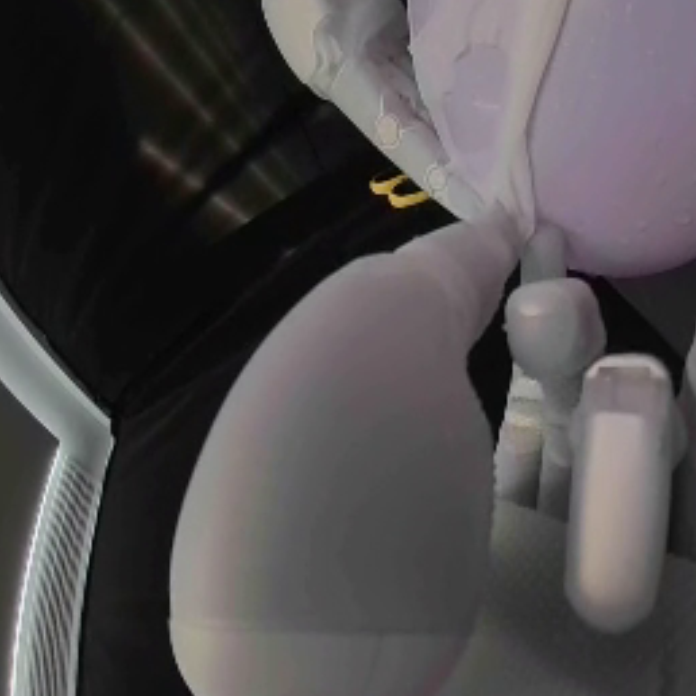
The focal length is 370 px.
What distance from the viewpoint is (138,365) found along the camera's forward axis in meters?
1.35

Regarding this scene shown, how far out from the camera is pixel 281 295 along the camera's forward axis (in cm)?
115.0

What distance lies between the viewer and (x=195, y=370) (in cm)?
123.3

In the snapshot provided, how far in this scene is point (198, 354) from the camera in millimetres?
1264

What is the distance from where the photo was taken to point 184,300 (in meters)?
1.25

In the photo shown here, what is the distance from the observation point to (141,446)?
125.1 cm

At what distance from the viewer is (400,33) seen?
0.563ft

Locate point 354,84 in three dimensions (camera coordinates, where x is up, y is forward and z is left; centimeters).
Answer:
(10.2, 16.6, 0.2)

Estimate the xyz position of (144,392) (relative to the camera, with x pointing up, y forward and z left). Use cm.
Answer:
(-13.7, 137.2, 80.4)

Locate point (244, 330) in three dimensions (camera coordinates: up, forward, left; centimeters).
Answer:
(4.2, 117.0, 33.0)

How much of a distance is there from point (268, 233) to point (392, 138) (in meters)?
1.11

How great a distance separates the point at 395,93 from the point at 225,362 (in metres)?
1.08

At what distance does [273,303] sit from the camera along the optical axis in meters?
1.15

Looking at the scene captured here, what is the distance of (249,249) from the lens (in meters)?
1.22
